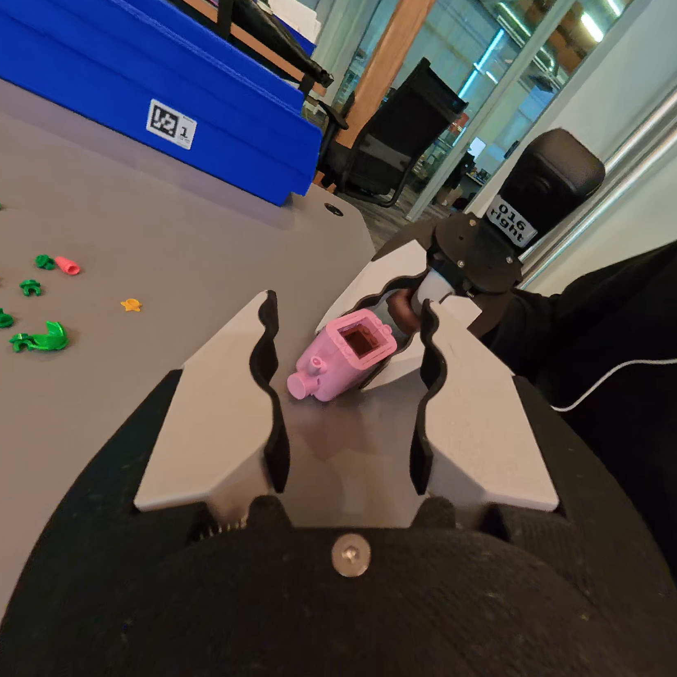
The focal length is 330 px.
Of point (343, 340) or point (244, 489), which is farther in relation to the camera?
point (343, 340)

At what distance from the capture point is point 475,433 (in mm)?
73

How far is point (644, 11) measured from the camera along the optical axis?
1974mm

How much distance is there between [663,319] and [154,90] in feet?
1.57

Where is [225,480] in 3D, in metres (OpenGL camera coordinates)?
(-0.022, -0.027, -0.066)

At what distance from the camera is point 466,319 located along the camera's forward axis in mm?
224

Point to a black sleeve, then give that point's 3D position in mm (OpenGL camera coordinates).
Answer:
[616, 302], at (268, 35, -302)

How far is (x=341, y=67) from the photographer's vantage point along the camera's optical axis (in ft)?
15.05

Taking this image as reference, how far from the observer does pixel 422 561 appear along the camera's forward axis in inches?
1.96

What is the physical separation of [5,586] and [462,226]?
0.945 ft

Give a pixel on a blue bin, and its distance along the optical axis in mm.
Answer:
[133,76], 303 mm

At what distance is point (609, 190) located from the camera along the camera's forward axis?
2.45 m

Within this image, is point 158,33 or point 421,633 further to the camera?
point 158,33

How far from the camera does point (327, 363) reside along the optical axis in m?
0.20

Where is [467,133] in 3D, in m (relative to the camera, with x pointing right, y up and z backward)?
(1.374, 2.174, -3.376)

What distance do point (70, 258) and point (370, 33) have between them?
19.591 feet

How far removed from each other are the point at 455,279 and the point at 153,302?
20.6cm

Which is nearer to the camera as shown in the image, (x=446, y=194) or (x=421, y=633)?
(x=421, y=633)

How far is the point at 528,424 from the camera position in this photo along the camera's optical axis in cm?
7.4
